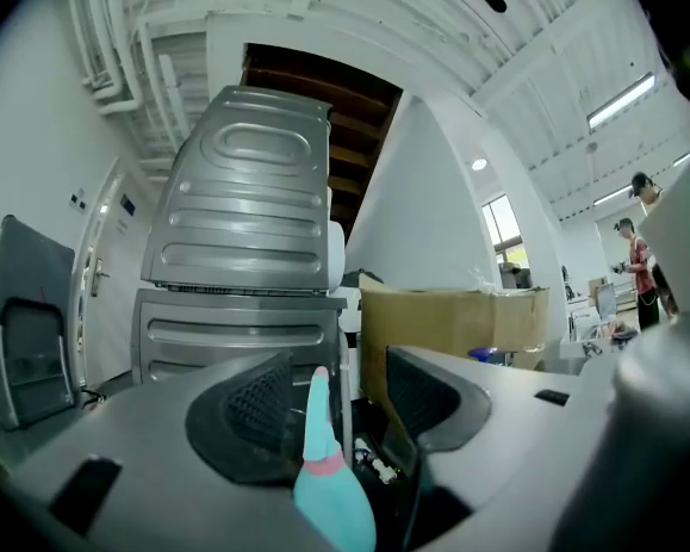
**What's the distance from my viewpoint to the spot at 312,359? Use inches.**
~15.8 inches

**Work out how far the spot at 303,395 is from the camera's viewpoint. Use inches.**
~14.6 inches

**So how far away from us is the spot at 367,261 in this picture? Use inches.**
~72.3 inches

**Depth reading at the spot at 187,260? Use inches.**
~12.7 inches

